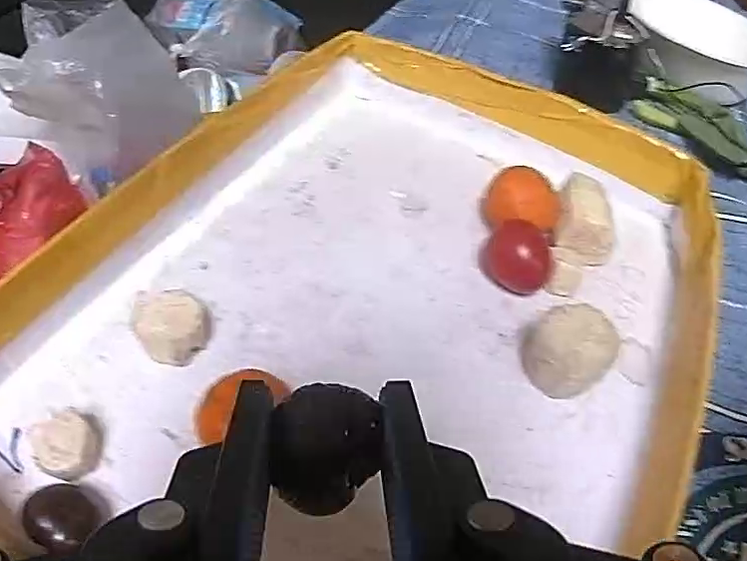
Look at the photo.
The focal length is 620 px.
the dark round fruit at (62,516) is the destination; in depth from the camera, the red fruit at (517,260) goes closer
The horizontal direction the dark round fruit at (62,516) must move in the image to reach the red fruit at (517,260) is right.
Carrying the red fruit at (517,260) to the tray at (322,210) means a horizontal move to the left in the frame.
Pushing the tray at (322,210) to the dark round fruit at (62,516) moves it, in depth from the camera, closer
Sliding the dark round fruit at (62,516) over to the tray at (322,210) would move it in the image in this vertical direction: up.
